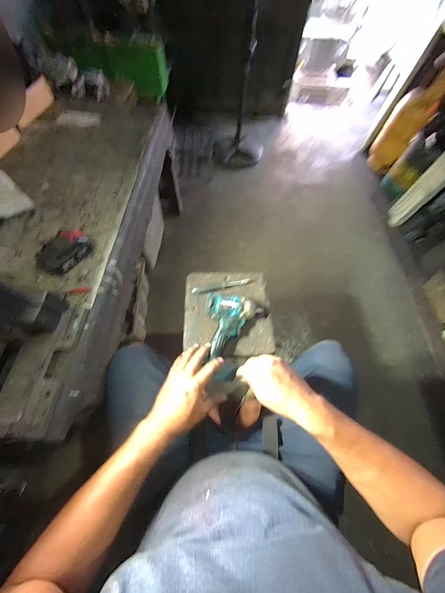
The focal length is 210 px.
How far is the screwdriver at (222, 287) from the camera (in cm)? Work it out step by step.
Opposite edges: (191, 292), (252, 279)
Real span across the line of sight ≈ 17.8 cm
Span in the image = √((252 - 191)² + (292 - 279)²) = 62 px
Distance = focal length × real span / span in the image = 210 × 17.8 / 62 = 60.3 cm
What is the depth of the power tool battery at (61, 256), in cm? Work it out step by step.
Opposite edges: (41, 271), (84, 234)
Real span across the line of sight ≈ 14.2 cm
Span in the image = √((84 - 41)² + (271 - 234)²) = 57 px
Distance = focal length × real span / span in the image = 210 × 14.2 / 57 = 52.3 cm
